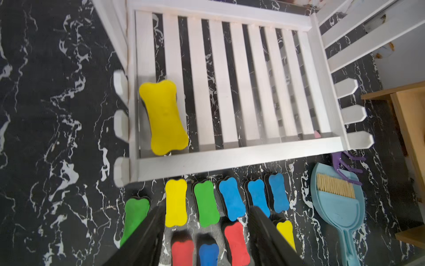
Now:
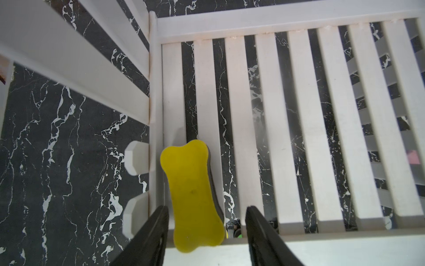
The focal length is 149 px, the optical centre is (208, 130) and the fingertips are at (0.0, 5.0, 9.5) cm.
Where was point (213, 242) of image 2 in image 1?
[180, 146]
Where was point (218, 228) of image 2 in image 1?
[184, 137]
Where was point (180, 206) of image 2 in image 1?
[156, 124]
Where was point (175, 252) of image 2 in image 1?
[151, 161]
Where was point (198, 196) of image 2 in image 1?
[169, 117]
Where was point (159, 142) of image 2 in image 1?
[136, 82]
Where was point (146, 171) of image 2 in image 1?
[126, 100]
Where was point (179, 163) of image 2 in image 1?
[154, 94]
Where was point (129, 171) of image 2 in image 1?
[117, 90]
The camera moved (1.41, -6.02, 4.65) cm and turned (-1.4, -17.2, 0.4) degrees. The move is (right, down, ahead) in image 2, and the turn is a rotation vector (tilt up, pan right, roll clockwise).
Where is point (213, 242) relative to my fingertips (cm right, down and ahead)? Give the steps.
Match in image 1: (180, 146)
Lens distortion: small
With the camera's turn undone = (180, 146) rotated by (1.4, 17.2, -0.4) degrees = (225, 142)
Disparity in y = 142 - 242 = -100 px
Pixels from centre = 142 - 130 = 12 px
Depth = (focal length * move down - pixels from centre * move ahead) / disparity = (149 * (-6.02) - 12 * 4.65) / (-100) = (-896.98 - 55.8) / (-100) = -952.78 / (-100) = 9.5 cm
Right of the camera ~ 0.3 cm
Down from the camera ~ 6.7 cm
Offset = (right, down, depth) - fingertips = (0.3, 6.7, 9.5) - (0.0, 5.0, 9.5) = (0.3, 1.7, 0.0) cm
Between the fingers? maybe
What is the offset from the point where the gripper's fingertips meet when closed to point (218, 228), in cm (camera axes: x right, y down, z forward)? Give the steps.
Match in image 1: (184, 137)
Lens distortion: small
With the camera's turn undone = (184, 137) rotated by (1.4, 17.2, -0.4) degrees = (229, 133)
Disparity in y = 133 - 228 = -95 px
Pixels from centre = 133 - 130 = 3 px
Depth = (focal length * move down - pixels from centre * move ahead) / disparity = (149 * (-6.02) - 3 * 4.65) / (-95) = (-896.98 - 13.95) / (-95) = -910.93 / (-95) = 9.6 cm
Right of the camera ~ 0.7 cm
Down from the camera ~ 6.0 cm
Offset = (right, down, depth) - fingertips = (0.7, 6.0, 9.6) - (0.0, 5.0, 9.5) = (0.7, 1.0, 0.1) cm
Between the fingers? yes
